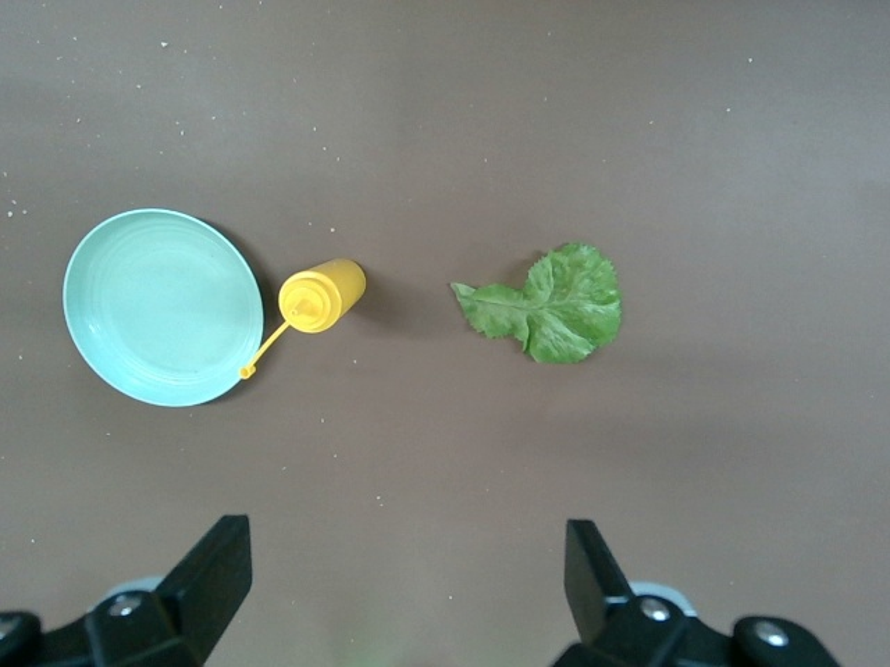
Please work out how wide the mint-green plate is.
A) 34.3 centimeters
B) 19.4 centimeters
Answer: B
